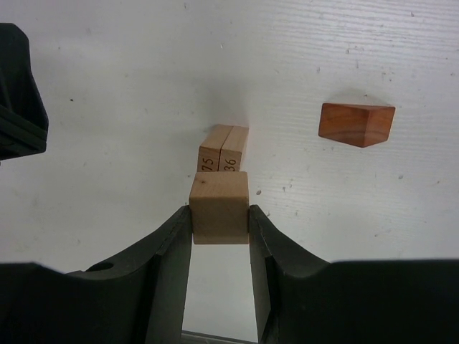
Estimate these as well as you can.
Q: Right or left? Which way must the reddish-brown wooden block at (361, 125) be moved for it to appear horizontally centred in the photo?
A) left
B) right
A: A
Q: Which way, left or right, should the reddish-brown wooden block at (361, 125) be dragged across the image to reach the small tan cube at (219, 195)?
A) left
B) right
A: A
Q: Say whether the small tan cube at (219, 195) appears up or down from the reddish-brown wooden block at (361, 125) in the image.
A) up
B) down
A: B
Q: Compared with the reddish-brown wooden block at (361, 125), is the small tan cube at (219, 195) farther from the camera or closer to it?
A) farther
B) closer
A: B
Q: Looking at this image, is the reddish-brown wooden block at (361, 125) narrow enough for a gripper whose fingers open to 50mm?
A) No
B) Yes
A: B
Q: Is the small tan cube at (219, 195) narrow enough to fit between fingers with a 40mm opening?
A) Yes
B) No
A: A
